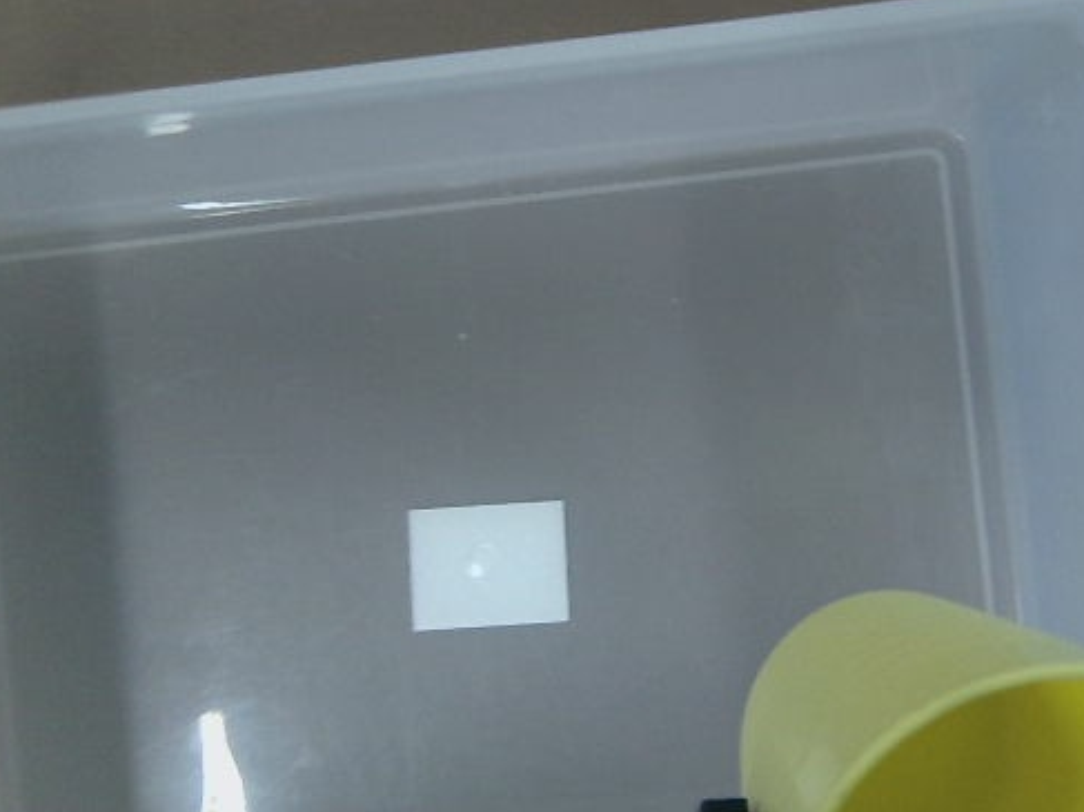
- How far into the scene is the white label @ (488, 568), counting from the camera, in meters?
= 0.299
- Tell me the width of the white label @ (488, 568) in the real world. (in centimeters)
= 4.5
